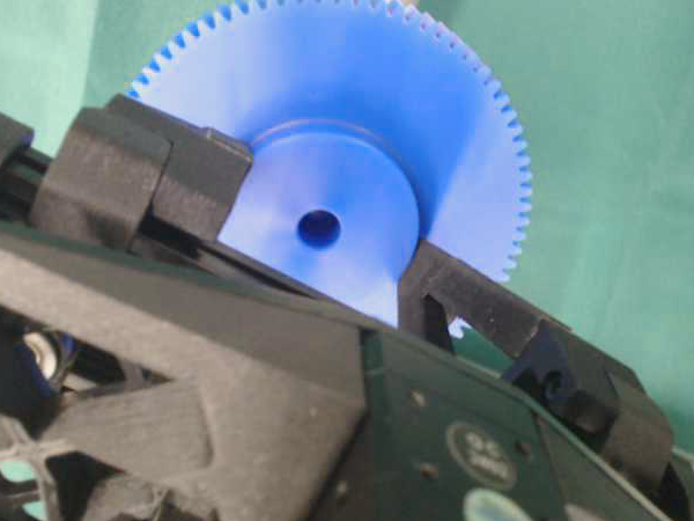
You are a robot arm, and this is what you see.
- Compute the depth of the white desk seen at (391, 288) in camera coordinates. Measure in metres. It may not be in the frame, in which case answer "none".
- none
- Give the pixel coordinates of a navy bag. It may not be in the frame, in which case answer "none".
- none
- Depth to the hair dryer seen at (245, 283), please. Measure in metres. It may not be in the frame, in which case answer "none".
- none
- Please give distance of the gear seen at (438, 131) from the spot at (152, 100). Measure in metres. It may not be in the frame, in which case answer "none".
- 0.065 meters
